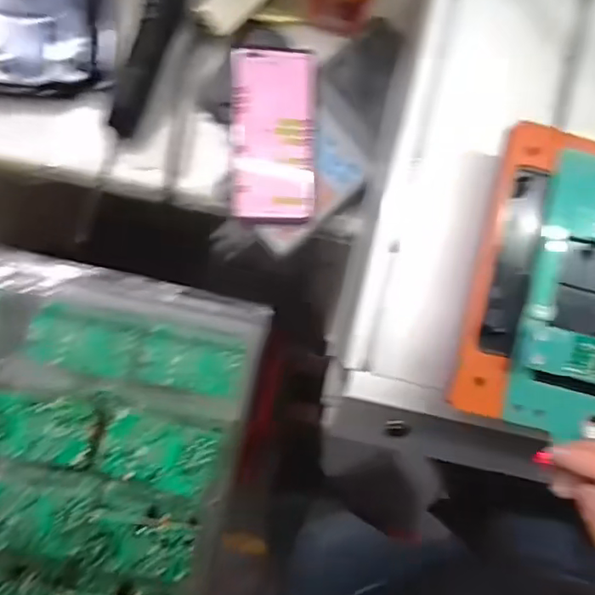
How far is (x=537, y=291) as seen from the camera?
36.3 centimetres

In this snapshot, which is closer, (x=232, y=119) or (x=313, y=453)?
(x=232, y=119)

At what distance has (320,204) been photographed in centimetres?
54.6

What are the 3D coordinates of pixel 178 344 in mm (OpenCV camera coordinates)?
(-117, 47, 583)

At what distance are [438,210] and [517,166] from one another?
2.74 inches

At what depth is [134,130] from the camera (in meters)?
0.556

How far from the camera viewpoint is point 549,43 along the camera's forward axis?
42.5 cm

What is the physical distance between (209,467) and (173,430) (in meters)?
0.052

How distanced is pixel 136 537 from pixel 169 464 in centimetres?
7.2

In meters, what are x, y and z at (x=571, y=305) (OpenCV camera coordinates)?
(0.188, 0.005, 0.371)

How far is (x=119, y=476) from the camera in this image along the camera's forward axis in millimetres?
546

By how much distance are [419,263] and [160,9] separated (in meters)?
0.329

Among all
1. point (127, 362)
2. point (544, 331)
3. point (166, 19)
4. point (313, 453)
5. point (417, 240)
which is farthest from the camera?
point (313, 453)

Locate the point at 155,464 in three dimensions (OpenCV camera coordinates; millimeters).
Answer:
(-132, 158, 555)

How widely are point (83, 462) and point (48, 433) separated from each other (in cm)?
4.2

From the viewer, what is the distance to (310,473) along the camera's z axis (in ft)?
3.945

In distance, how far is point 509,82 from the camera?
16.69 inches

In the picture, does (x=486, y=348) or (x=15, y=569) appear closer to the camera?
(x=486, y=348)

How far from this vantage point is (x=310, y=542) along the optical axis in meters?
0.661

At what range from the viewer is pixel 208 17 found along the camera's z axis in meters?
0.524

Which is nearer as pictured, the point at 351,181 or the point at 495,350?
the point at 495,350

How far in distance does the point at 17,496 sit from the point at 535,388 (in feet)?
1.532

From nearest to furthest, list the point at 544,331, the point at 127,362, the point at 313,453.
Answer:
the point at 544,331, the point at 127,362, the point at 313,453
